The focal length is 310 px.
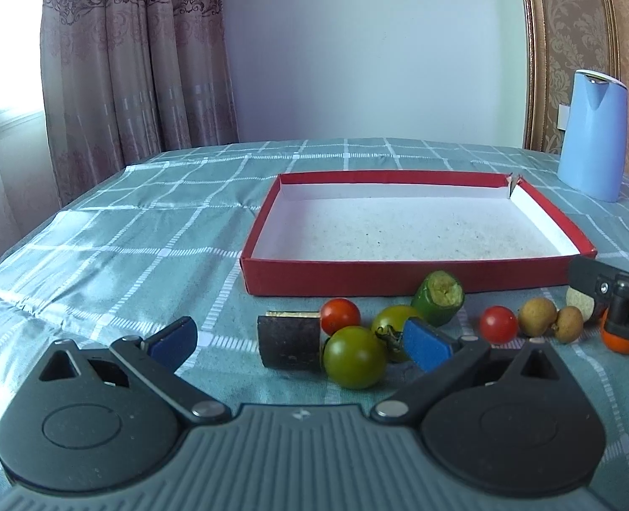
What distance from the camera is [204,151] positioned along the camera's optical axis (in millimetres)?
674

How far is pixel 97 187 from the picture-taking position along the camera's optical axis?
1.742ft

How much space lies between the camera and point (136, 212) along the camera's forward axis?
386 mm

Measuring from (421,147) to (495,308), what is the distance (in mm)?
509

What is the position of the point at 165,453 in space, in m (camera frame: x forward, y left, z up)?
(0.044, 0.027, -0.037)

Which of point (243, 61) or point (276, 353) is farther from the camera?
point (243, 61)

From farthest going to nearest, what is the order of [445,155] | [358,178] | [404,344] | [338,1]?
[338,1] → [445,155] → [358,178] → [404,344]

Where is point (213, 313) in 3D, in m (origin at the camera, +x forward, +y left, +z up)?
(0.219, 0.074, -0.043)

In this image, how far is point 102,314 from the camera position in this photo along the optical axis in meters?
0.213

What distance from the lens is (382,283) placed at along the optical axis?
0.715 ft

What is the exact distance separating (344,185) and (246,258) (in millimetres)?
198

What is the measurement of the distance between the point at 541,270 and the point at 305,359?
19.8cm

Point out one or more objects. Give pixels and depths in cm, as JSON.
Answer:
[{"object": "red cherry tomato", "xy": [340, 316], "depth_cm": 18.8}, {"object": "checked counter", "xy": [141, 246], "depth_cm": 30.7}]

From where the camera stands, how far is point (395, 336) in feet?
0.536

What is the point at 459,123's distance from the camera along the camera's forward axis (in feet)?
3.326

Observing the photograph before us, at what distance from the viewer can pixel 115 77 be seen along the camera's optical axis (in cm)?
69.1

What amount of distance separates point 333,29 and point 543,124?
851mm
